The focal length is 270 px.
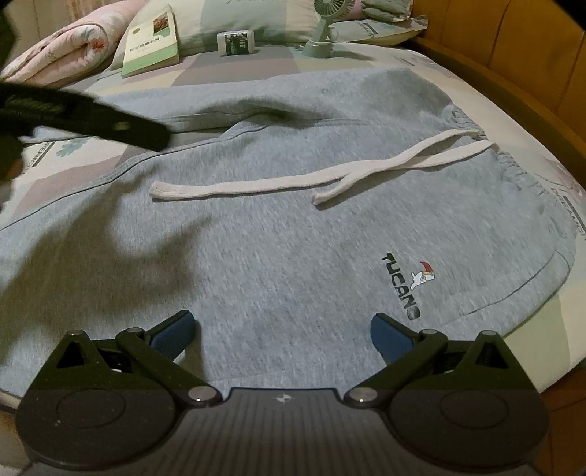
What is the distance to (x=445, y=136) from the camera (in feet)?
0.757

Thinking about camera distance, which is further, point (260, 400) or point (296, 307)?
point (296, 307)

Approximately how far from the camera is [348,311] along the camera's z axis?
152mm

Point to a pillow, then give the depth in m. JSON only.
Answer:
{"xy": [264, 18], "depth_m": 0.533}

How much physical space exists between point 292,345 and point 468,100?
1.983 feet

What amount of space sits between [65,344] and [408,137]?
0.301 meters

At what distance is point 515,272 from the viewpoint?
153mm

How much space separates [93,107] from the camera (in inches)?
3.97

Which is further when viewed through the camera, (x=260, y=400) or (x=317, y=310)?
(x=317, y=310)

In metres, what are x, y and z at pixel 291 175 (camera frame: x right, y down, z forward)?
(0.005, -0.063, 0.222)

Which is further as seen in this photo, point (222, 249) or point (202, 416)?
point (222, 249)

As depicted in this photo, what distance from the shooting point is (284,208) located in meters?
0.203

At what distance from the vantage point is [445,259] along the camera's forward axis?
6.64 inches

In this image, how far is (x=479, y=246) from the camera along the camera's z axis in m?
0.173

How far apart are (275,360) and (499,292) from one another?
15.9 cm

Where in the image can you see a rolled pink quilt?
[62, 48]

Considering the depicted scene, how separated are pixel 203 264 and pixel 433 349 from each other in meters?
0.142

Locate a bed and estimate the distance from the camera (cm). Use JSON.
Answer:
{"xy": [234, 69], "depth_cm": 44.7}

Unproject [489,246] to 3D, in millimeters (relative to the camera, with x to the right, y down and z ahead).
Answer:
(160, -4, 171)

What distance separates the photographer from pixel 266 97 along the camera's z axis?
248mm
